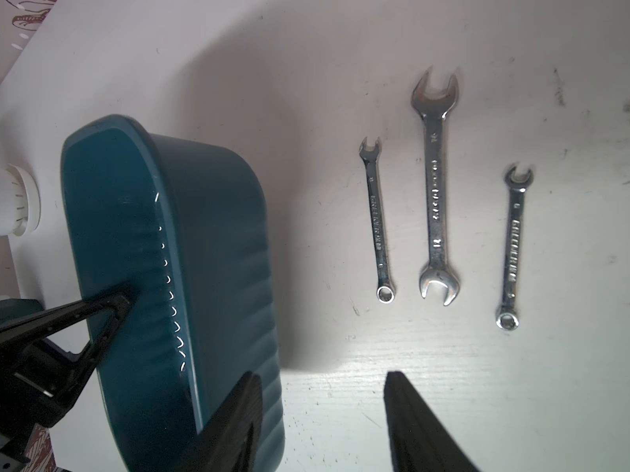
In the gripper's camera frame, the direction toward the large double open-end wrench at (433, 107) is up.
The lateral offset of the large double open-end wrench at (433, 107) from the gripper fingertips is 7.6cm to the right.
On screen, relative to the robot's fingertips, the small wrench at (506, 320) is higher.
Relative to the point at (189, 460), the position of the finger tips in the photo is higher.
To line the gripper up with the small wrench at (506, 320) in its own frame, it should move 12.3cm to the right and 3.9cm down.
